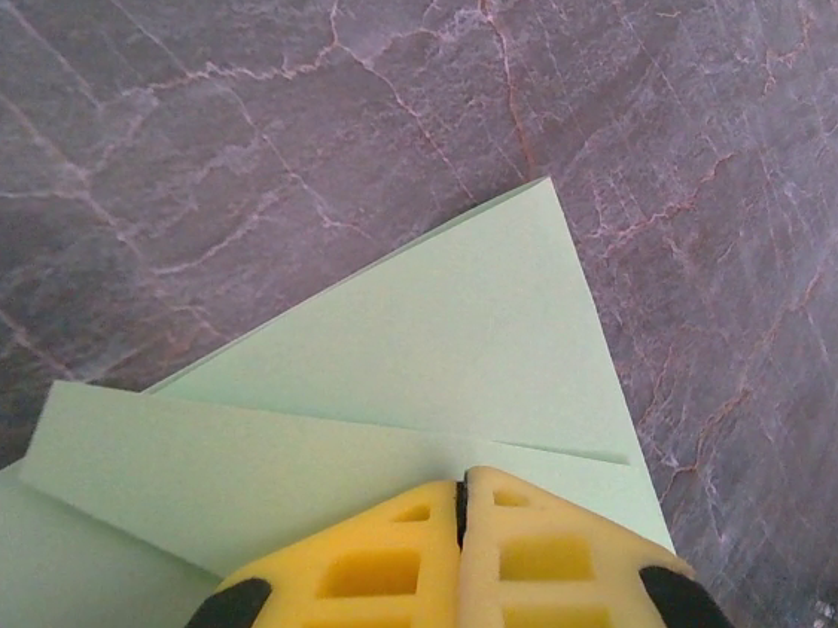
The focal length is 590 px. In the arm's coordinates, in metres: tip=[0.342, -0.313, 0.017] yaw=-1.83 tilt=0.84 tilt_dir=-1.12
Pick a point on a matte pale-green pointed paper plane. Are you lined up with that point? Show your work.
Matte pale-green pointed paper plane: pixel (444, 360)
Spot straight below the gripper: (456, 498)
Offset right in the image ≈ -0.003 m
Offset up in the image ≈ 0.023 m
Image right, in the arm's axes = (cos(yaw), sin(yaw)) = (cos(-1.83), sin(-1.83)) = (-0.256, -0.967)
Image up, in the arm's axes = (-sin(yaw), cos(yaw)) = (0.967, -0.256)
Move = offset right × image right + offset up × image up = -0.003 × (-0.256, -0.967) + 0.023 × (0.967, -0.256) = (0.023, -0.003) m
New position = tip + move = (0.342, -0.313) + (0.023, -0.003) = (0.365, -0.316) m
Distance to move = √(0.023² + (-0.003)²) = 0.023 m
Lined up (within 0.02 m)? 0.023 ≥ 0.02, so no
